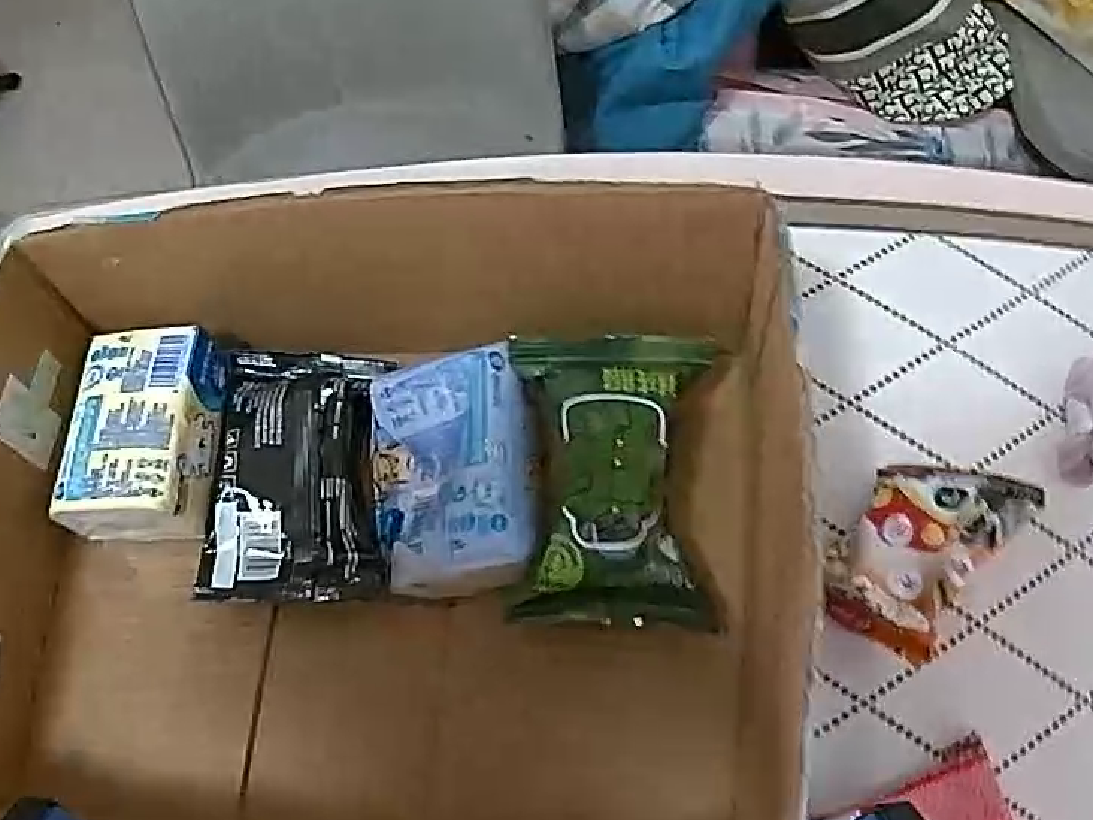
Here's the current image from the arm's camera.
Moving the yellow pack at (x=136, y=451) away from the photo's centre by pushing: which side is the pusher on, right or left? -> right
After rotating the image 360 degrees, is the light blue pack at (x=451, y=487) on the right or left of the yellow pack at (x=136, y=451)? -> right
If the image were rotated 90 degrees clockwise, would the green pack at (x=617, y=480) be above or below the light blue pack at (x=451, y=487)? -> below
Would the left-right distance between the green pack at (x=617, y=480) and the black pack at (x=297, y=495) start shrinking if the green pack at (x=617, y=480) rolled toward the left of the picture? -> yes
